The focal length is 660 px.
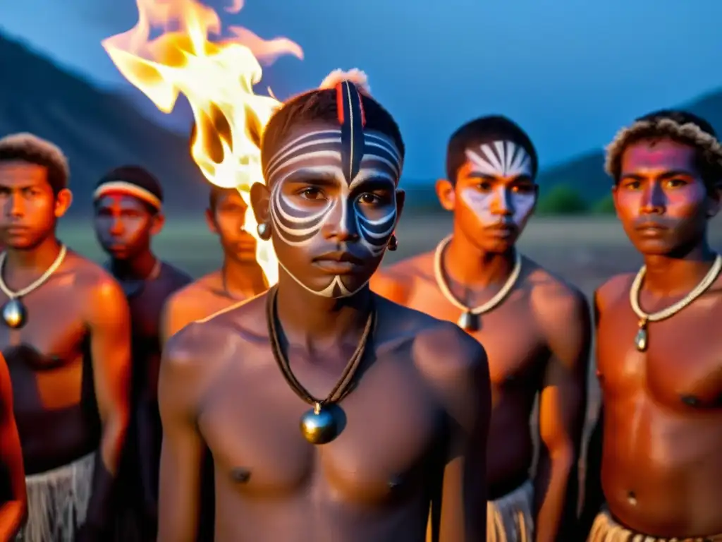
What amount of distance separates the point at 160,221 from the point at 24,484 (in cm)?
298

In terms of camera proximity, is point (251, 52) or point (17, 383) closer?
point (251, 52)

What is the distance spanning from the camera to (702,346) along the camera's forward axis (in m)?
3.04

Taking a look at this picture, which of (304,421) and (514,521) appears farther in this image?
(514,521)

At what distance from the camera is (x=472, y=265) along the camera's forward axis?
11.6 ft

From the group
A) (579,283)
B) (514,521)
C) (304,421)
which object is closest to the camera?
(304,421)

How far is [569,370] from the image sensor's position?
3291 millimetres

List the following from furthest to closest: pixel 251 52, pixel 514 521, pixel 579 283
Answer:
pixel 579 283 → pixel 514 521 → pixel 251 52

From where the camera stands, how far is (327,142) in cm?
188

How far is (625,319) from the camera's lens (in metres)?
3.37

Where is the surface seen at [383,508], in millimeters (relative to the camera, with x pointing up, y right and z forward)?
(-660, 64, 1845)

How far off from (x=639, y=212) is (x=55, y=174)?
3074mm

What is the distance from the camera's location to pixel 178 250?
104ft

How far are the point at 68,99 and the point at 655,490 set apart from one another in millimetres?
62557

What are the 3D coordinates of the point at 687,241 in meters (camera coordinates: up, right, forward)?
(0.14, 1.55, 3.14)

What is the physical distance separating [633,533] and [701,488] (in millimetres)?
432

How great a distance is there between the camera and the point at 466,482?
1947 millimetres

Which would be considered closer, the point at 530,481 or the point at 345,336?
the point at 345,336

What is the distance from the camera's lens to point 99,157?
51312mm

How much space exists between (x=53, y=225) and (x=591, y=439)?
326cm

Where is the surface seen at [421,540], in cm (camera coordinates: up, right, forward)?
(-77, 18, 190)

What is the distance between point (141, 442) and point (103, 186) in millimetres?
1850

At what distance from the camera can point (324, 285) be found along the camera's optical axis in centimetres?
186
